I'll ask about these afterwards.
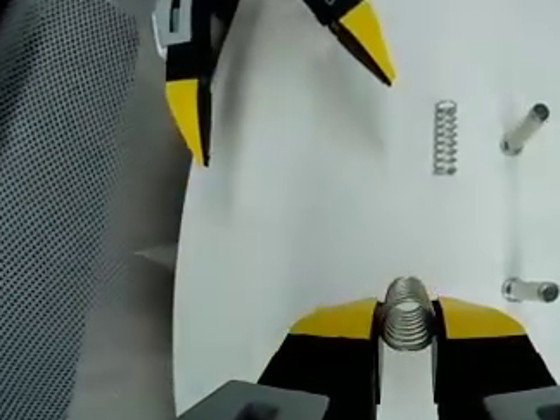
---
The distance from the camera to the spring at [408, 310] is 4.5in.
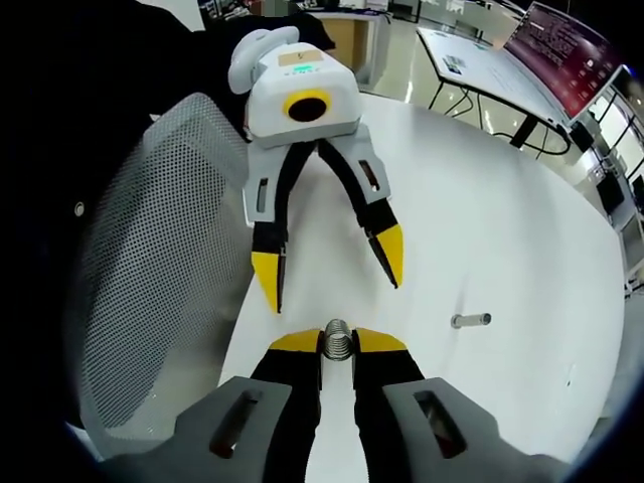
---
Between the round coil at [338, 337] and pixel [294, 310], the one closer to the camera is the round coil at [338, 337].
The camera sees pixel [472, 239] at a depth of 9.2in.
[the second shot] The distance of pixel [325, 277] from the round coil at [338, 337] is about 4.5in.
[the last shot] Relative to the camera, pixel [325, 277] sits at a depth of 8.8in.
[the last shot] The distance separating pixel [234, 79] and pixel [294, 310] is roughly 8.4in.
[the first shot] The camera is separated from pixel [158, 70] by 11.6in.
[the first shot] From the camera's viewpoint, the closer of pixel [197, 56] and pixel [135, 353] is pixel [197, 56].
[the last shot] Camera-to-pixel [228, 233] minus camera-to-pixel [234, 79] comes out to 5.5in.
